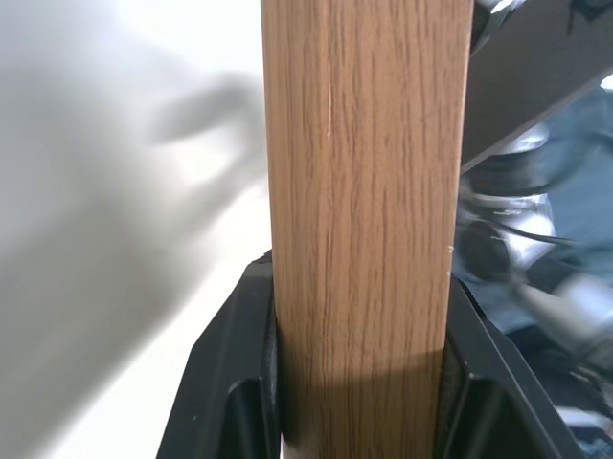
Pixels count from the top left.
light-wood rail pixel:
(364, 219)
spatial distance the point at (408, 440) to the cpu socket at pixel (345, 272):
Not visible.
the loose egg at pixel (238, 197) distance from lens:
Loose egg not visible.
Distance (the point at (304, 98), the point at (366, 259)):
1.0 inches.
